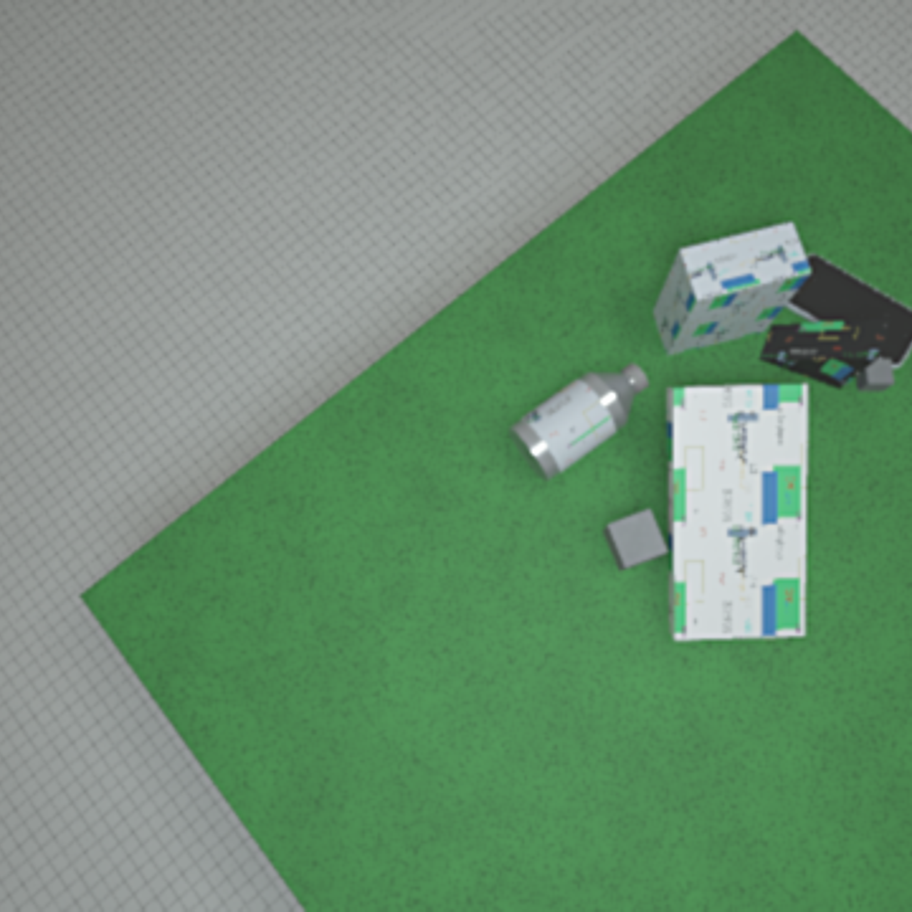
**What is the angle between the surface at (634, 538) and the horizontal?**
0°.

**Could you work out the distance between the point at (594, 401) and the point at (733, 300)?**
6.4 in.

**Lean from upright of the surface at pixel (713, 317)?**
0°.

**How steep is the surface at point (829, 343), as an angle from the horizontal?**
46°.

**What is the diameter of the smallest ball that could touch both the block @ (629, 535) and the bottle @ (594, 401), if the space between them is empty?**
2.8 in.

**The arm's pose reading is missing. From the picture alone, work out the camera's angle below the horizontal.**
76°.

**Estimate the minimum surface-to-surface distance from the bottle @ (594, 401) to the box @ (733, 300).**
2.0 in.

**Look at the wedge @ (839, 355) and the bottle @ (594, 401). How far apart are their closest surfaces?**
5.4 in.

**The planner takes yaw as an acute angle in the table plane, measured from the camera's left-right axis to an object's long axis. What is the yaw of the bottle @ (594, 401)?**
35°.

